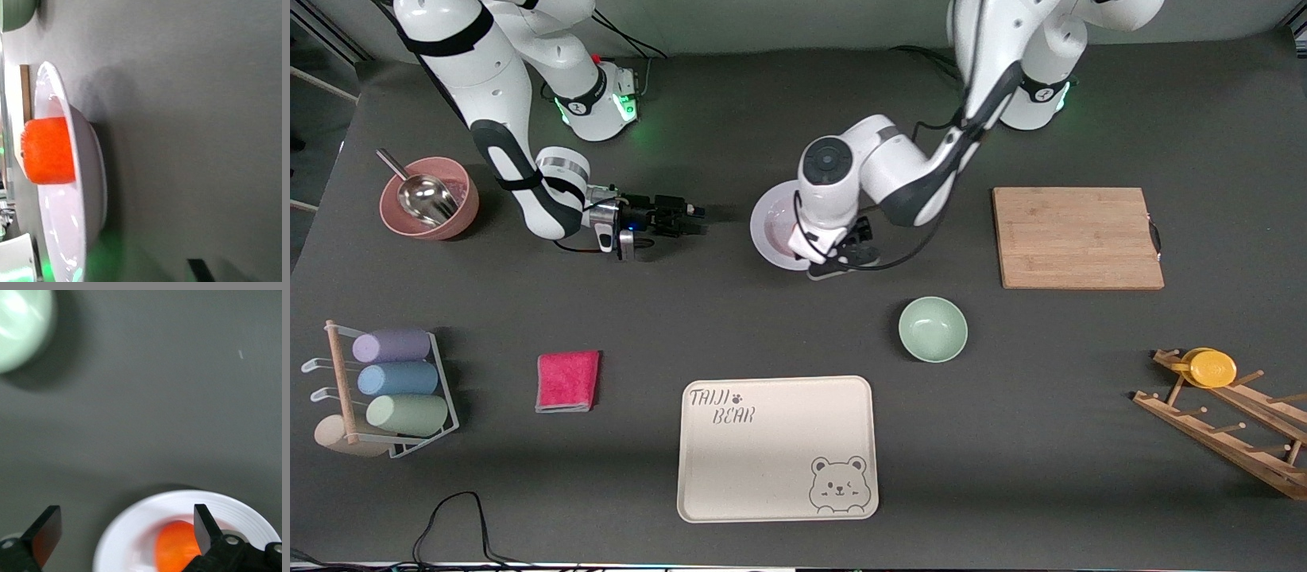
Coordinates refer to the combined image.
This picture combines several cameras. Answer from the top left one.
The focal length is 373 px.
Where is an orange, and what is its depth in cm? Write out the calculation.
Position in the image: (48, 151)
Edges: (43, 118), (51, 183)
Apparent span = sqrt((51 - 43)**2 + (183 - 118)**2) = 65 px
Real span ~ 5.8 cm
Distance = focal length * real span / apparent span = 373 * 5.8 / 65 = 33.3 cm
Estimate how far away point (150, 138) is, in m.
0.217
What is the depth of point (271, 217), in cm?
12.8
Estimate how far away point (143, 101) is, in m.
0.222
